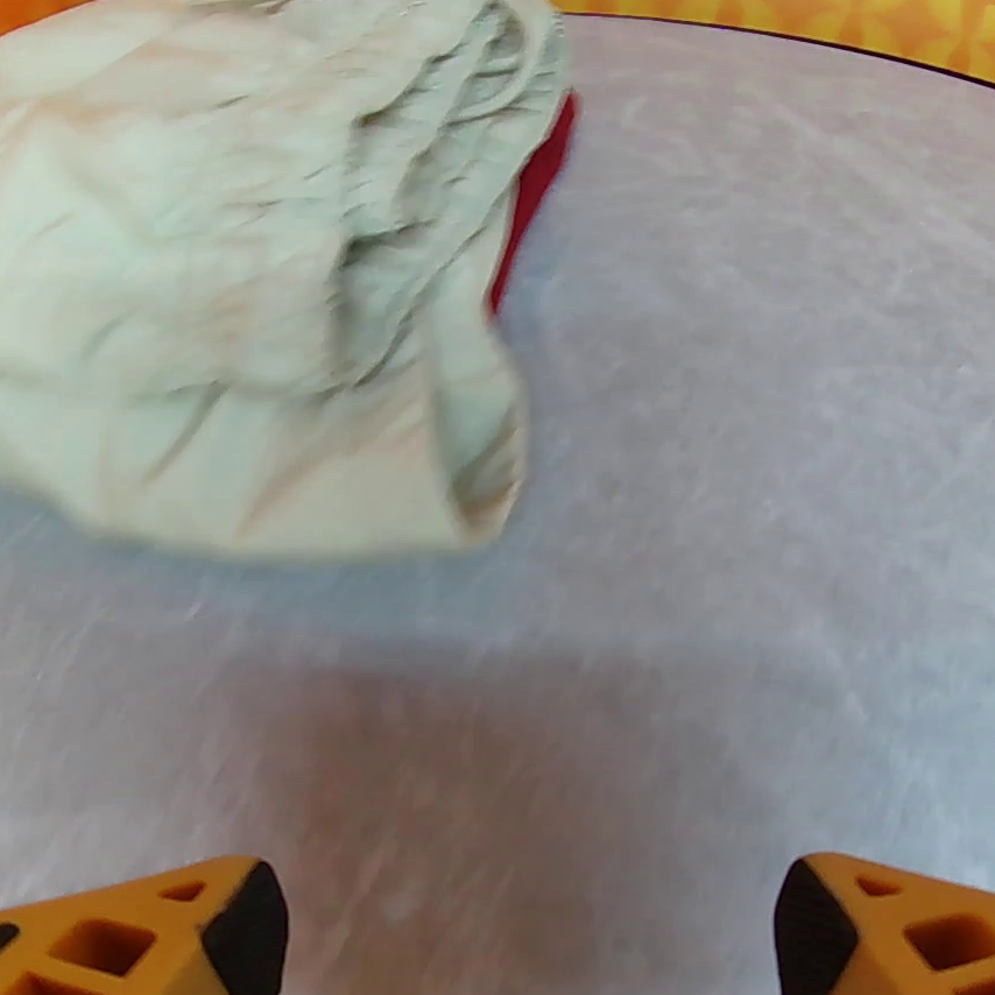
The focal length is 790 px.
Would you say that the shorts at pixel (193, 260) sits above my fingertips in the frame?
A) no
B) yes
B

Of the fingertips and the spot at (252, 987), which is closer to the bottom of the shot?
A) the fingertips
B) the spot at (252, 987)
B

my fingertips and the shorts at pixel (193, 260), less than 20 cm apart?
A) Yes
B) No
A

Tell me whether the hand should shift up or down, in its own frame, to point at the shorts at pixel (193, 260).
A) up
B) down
A

